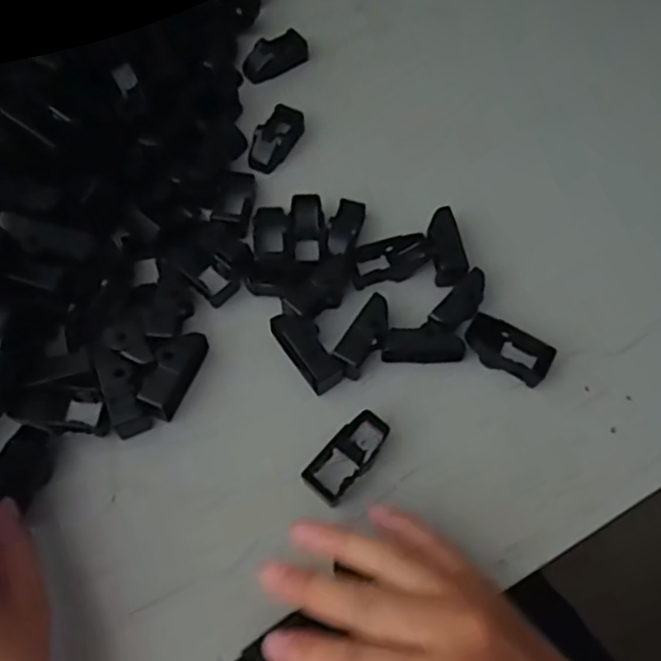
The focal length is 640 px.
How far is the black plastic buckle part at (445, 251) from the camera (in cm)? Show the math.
Edge pixels: (439, 208), (453, 285)
True size ≈ 4.9 cm
Size in the image = √((453 − 439)² + (285 − 208)²) = 78 px
Distance from the camera = focal length × true size / size in the image = 640 × 4.9 / 78 = 40.2 cm
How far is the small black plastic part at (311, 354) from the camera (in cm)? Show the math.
Edge pixels: (282, 313), (333, 387)
True size ≈ 5.0 cm
Size in the image = √((333 − 282)² + (387 − 313)²) = 90 px
Distance from the camera = focal length × true size / size in the image = 640 × 5.0 / 90 = 35.6 cm
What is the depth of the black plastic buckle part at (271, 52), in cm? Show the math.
Edge pixels: (242, 72), (306, 40)
True size ≈ 5.3 cm
Size in the image = √((306 − 242)² + (72 − 40)²) = 72 px
Distance from the camera = focal length × true size / size in the image = 640 × 5.3 / 72 = 47.1 cm
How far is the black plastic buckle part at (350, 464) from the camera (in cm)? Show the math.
Edge pixels: (380, 418), (314, 492)
True size ≈ 5.2 cm
Size in the image = √((380 − 314)² + (492 − 418)²) = 99 px
Distance from the camera = focal length × true size / size in the image = 640 × 5.2 / 99 = 33.6 cm
